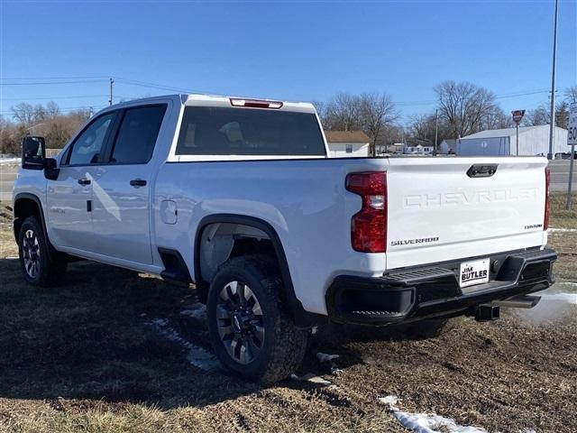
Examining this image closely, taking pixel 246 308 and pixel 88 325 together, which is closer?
pixel 246 308

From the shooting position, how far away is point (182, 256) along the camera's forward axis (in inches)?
177

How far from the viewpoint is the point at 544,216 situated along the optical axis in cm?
421

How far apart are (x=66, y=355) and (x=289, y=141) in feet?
9.37

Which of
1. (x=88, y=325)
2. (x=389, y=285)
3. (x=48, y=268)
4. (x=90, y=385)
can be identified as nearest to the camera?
(x=389, y=285)

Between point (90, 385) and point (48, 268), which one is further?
point (48, 268)

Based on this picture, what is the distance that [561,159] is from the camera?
250 ft

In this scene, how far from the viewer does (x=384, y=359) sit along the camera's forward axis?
4.41 meters

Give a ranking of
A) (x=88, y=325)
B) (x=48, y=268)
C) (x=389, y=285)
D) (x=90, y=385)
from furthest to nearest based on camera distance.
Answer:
(x=48, y=268) > (x=88, y=325) > (x=90, y=385) > (x=389, y=285)

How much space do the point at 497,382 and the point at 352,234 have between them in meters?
1.65

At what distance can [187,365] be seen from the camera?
4285mm

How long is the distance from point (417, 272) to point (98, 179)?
11.0 ft

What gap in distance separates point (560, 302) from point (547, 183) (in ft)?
7.03

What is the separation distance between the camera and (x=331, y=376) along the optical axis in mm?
4051

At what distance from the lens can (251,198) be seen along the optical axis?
12.4 feet

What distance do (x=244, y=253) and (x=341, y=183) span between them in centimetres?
139

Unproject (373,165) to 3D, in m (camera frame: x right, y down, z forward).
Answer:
(0.47, -0.28, 3.17)

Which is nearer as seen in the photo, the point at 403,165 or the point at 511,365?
the point at 403,165

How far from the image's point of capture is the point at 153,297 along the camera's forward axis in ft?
20.8

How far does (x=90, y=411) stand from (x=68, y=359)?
1.11 metres

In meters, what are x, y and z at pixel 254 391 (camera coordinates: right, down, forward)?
(-0.22, 1.15, 3.79)

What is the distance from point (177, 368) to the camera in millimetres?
4230

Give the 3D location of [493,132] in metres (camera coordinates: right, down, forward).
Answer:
(27.13, -11.15, 76.25)
